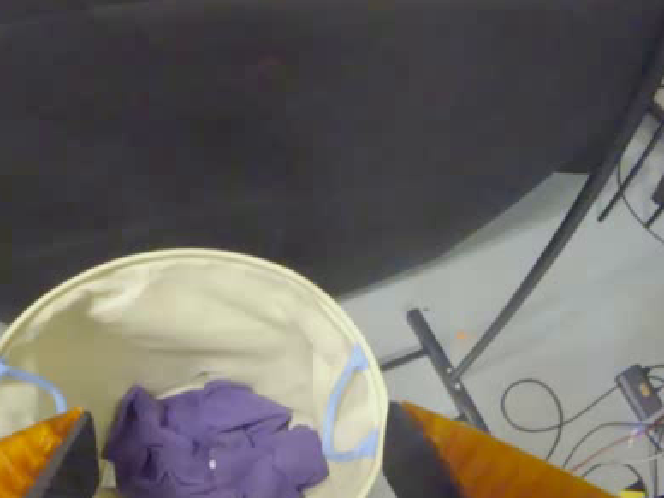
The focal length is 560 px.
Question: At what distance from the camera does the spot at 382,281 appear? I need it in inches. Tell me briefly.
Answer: In camera coordinates, the spot at 382,281 has a depth of 45 in.

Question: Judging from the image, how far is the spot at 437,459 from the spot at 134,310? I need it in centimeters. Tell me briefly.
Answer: Measured in 3D, the distance from the spot at 437,459 to the spot at 134,310 is 55 cm.

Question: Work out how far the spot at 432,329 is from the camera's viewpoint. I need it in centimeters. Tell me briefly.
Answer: The estimated depth of the spot at 432,329 from the camera is 108 cm.

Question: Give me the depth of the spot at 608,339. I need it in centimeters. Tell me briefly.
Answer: From the viewpoint of this photo, the spot at 608,339 is 104 cm away.

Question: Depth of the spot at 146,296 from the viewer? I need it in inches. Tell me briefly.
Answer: The spot at 146,296 is at a depth of 23 in.

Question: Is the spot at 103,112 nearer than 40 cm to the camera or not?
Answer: no

